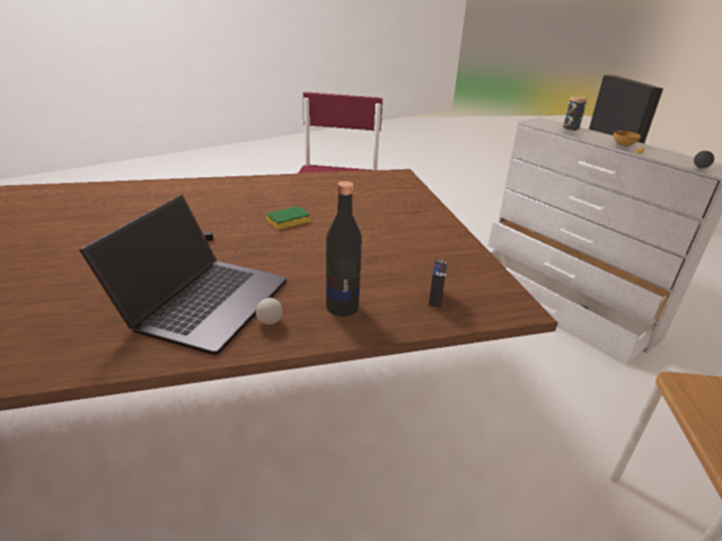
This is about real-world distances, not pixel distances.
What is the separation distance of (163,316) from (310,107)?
1799 millimetres

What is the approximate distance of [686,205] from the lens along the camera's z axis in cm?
182.0

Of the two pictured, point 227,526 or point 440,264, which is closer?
point 440,264

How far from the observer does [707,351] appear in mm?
2163

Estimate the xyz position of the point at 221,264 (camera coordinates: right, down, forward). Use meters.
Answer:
(-0.354, -0.016, 1.242)

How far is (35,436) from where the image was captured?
5.425ft

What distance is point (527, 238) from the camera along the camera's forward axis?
7.774 ft

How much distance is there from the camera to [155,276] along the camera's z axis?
1080 mm

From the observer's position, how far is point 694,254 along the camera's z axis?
1895mm

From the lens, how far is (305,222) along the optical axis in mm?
1492

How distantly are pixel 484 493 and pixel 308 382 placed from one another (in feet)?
2.496

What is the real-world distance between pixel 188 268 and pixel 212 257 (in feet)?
0.284

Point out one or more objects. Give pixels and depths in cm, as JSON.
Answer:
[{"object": "box", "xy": [438, 283], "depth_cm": 110.2}, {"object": "bottle", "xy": [343, 257], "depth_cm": 101.1}, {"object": "laptop", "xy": [176, 281], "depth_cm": 113.0}, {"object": "ball", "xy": [269, 311], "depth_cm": 102.2}]

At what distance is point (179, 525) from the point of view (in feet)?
4.607

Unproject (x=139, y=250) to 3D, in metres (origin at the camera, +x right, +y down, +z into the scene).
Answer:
(-0.477, -0.043, 1.055)

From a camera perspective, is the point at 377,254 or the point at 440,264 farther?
the point at 377,254

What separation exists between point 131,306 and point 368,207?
0.827 meters

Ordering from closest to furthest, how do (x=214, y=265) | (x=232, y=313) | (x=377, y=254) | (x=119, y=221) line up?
(x=232, y=313)
(x=214, y=265)
(x=377, y=254)
(x=119, y=221)
